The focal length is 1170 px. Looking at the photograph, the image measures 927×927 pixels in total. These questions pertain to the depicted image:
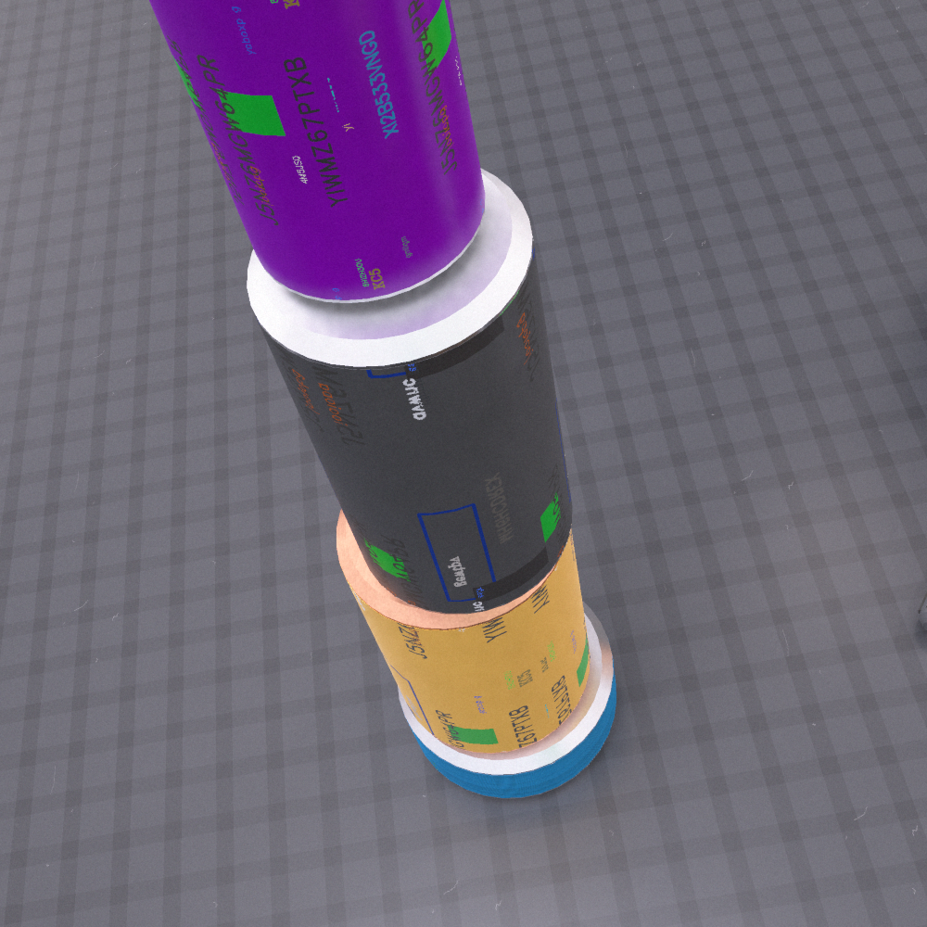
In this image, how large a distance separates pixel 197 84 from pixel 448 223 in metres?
0.06

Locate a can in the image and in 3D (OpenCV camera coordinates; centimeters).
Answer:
(437, 418), at (-0.6, -1.0, 26.3)

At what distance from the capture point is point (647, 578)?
0.50 meters

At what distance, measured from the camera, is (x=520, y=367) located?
269 millimetres

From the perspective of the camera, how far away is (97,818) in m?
0.48

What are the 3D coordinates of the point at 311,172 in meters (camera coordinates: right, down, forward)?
(-0.028, -0.054, 0.217)

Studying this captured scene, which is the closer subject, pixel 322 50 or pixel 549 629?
pixel 322 50

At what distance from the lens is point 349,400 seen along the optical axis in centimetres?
25.8

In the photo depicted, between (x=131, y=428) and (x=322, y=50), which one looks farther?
(x=131, y=428)

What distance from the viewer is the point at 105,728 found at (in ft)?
1.65

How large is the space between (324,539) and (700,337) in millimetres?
208

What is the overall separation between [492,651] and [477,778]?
0.323ft

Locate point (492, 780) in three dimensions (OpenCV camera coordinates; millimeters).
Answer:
(11, 119, 437)

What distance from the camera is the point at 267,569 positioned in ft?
1.76

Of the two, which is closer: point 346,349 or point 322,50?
point 322,50

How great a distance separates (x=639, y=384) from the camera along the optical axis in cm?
56.3

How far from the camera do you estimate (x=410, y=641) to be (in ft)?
1.18

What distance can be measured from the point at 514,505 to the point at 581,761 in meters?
0.18
